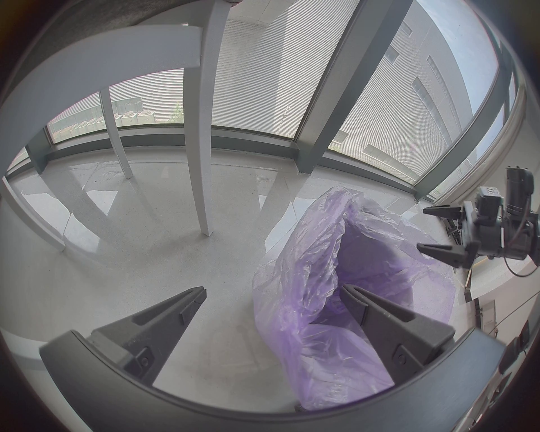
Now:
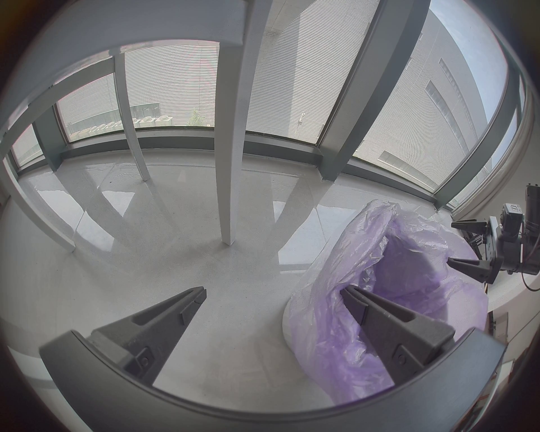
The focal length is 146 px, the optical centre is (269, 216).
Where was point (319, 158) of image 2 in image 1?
[296, 151]
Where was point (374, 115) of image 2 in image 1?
[347, 110]
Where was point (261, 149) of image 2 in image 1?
[240, 144]
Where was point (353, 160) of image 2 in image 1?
[329, 153]
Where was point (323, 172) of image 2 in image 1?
[300, 165]
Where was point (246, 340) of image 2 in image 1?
[227, 324]
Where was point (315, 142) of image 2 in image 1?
[292, 136]
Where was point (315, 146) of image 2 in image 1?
[292, 141]
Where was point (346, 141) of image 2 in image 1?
[321, 134]
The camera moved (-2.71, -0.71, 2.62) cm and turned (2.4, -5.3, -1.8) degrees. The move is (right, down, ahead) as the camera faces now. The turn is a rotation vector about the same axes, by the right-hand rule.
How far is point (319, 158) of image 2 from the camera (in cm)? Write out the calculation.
Same point in image 1: (296, 151)
Lens distortion: small
Corrected for the turn = (296, 151) rotated by (-2.4, 5.3, 1.8) degrees = (312, 158)
Parallax in x = 312 - 319 = -7 px, too small to triangulate
Estimated depth: about 57.3 cm
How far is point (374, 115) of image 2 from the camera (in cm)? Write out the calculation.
Same point in image 1: (347, 110)
Lens distortion: too large to triangulate
Estimated depth: about 33.6 cm
